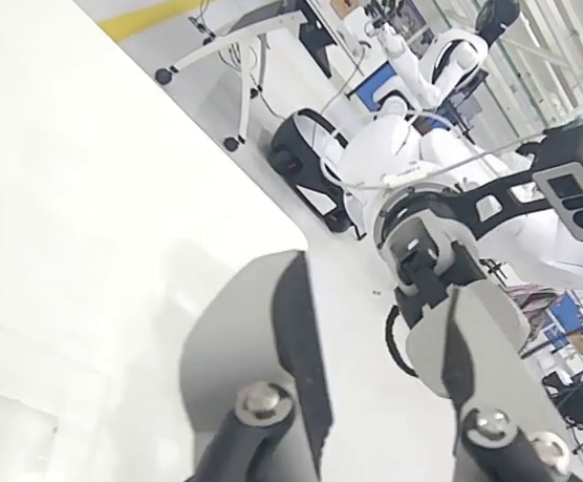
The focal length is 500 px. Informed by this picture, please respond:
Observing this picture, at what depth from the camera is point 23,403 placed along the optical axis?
0.281 meters

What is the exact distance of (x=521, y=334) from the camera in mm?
214

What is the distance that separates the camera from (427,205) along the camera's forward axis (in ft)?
1.078

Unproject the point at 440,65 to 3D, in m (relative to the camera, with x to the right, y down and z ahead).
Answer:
(0.744, -0.880, 2.514)

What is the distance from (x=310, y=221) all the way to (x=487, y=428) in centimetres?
274.6

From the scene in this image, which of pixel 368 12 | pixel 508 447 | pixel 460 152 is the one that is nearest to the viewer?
pixel 508 447

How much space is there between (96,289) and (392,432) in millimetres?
1948

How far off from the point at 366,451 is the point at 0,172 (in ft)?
5.735

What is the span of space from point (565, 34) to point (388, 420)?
196.99 inches

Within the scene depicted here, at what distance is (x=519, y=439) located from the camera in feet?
0.246

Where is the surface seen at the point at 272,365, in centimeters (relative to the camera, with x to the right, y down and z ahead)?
(-0.4, 2.4, 9.5)

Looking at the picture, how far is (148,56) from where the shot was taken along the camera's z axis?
2.576 metres

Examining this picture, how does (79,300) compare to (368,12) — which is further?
(368,12)

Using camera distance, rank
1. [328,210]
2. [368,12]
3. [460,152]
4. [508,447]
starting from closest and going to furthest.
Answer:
[508,447] < [460,152] < [368,12] < [328,210]

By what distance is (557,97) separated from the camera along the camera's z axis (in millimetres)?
5351

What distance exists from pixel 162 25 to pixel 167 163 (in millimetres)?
2674

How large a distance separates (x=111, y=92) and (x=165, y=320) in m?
0.291

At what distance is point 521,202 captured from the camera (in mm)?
315

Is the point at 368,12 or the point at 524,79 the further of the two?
the point at 524,79

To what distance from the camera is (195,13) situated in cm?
351.3

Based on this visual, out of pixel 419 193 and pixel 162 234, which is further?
pixel 162 234

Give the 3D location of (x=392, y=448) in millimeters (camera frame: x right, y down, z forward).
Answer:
(413, 864, 1978)

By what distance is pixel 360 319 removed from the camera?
2.514 meters
